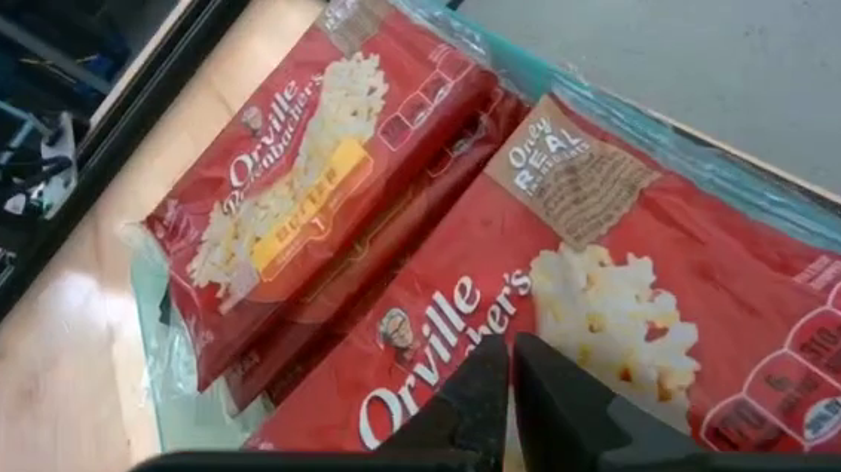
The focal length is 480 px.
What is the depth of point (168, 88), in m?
0.46
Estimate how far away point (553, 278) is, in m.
0.11
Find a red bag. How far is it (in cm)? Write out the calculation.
Position in the image: (416, 210)
Endpoints: (233, 404), (520, 102)
Size in pixels = sqrt((520 - 233)**2 + (404 - 102)**2) = 417 px
Real size ~ 15.3 cm
Depth = focal length * real size / size in pixels = 480 * 15.3 / 417 = 17.6 cm
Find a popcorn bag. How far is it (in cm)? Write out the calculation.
Position in the image: (363, 103)
Endpoints: (179, 308), (427, 30)
Size in pixels = sqrt((427 - 179)**2 + (308 - 30)**2) = 373 px
Real size ~ 15.1 cm
Depth = focal length * real size / size in pixels = 480 * 15.1 / 373 = 19.4 cm
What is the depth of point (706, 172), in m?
0.10
